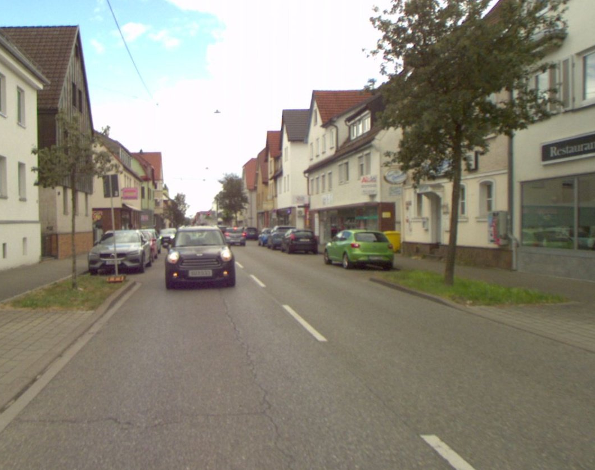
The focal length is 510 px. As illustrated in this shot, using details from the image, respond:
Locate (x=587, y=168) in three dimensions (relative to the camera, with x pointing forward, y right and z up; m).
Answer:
(14.07, 6.72, 1.62)

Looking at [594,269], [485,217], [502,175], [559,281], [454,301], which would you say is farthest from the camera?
[485,217]

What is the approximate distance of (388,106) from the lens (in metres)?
12.5

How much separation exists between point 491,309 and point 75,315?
7850 mm

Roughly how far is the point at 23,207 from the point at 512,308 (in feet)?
51.0

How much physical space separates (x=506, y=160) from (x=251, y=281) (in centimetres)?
870

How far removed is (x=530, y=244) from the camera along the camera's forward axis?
16305 millimetres

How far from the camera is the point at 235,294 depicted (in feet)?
40.0

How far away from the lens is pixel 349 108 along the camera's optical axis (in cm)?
3980

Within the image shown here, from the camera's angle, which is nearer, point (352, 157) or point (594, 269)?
point (594, 269)

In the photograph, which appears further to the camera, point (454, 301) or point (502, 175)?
point (502, 175)

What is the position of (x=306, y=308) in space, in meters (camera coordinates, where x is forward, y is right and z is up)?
(10.44, 0.06, -1.46)

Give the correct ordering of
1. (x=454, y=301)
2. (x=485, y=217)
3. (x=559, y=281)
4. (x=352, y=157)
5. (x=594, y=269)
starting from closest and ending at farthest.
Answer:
(x=454, y=301) → (x=594, y=269) → (x=559, y=281) → (x=485, y=217) → (x=352, y=157)

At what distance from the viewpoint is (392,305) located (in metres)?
11.3

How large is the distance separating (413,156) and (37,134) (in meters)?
14.3

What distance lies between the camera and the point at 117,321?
8776 mm

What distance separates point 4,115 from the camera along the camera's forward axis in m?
15.5

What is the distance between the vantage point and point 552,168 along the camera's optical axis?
1528 cm

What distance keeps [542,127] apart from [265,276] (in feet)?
28.8

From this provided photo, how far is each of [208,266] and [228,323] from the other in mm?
3684

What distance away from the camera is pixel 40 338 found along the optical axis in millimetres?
7063

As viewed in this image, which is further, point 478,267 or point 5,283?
point 478,267

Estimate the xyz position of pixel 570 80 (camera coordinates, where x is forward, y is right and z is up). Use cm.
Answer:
(1449, 655, 389)
